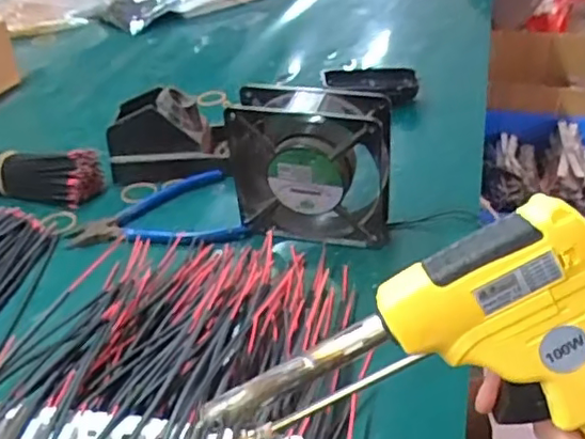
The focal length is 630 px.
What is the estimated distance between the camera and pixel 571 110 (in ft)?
5.505

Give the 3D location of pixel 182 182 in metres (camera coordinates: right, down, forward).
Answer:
(-0.104, -0.035, 0.605)

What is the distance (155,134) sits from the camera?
23.74 inches

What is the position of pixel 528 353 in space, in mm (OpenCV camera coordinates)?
(89, 50, 234)

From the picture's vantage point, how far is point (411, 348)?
9.28 inches

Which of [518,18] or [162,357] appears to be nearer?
[162,357]

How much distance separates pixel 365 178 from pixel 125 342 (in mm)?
277

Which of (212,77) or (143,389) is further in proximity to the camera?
(212,77)

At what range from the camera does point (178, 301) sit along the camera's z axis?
0.463 metres

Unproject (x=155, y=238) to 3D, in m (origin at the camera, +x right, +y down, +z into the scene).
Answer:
(-0.115, 0.016, 0.536)

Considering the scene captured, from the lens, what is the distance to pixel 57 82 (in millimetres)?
895

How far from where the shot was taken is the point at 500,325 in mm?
231

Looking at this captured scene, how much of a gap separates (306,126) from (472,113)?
0.345 meters

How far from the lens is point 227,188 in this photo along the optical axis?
608 mm

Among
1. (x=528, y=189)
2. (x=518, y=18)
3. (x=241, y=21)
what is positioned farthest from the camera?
(x=518, y=18)

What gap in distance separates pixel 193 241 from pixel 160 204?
7.6 cm

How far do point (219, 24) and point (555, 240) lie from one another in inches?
37.80

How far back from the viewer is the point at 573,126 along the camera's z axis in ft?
5.398

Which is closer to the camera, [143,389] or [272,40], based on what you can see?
[143,389]

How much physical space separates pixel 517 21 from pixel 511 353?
2.247 meters

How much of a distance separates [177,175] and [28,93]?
0.351 metres

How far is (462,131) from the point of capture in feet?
2.394

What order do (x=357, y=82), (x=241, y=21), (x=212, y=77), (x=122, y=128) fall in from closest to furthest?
1. (x=122, y=128)
2. (x=357, y=82)
3. (x=212, y=77)
4. (x=241, y=21)
